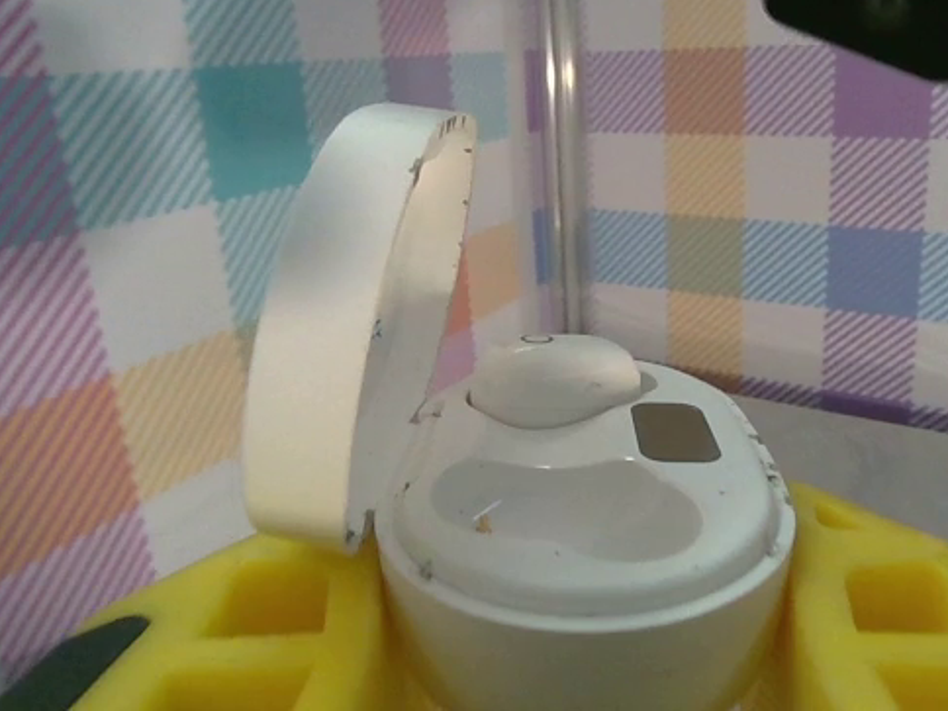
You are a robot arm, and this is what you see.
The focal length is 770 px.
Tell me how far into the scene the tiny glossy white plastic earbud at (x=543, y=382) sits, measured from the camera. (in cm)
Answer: 8.7 cm.
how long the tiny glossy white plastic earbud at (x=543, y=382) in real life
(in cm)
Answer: 2.0 cm.
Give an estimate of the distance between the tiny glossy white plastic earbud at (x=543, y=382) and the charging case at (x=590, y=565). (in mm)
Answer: 31 mm.
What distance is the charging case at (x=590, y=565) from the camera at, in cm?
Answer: 5.8 cm.
